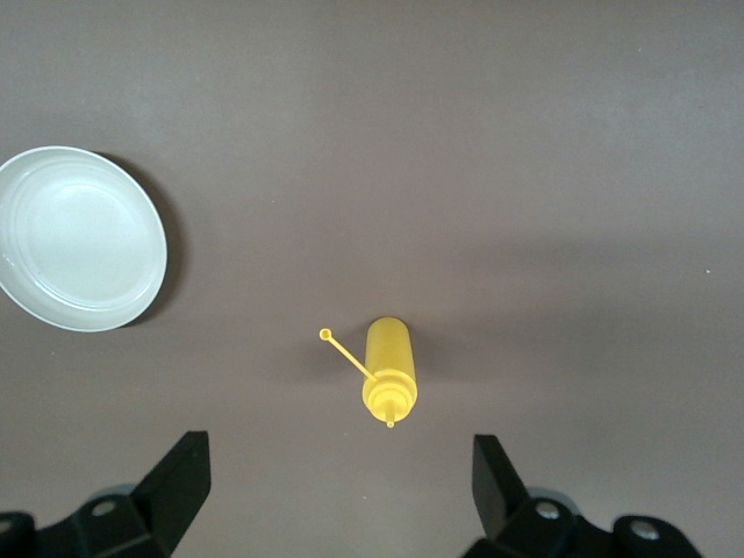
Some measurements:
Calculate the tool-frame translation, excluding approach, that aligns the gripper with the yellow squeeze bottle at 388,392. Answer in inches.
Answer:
right 1.0 inches, down 2.2 inches
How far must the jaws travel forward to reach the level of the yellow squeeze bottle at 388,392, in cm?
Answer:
20.5 centimeters
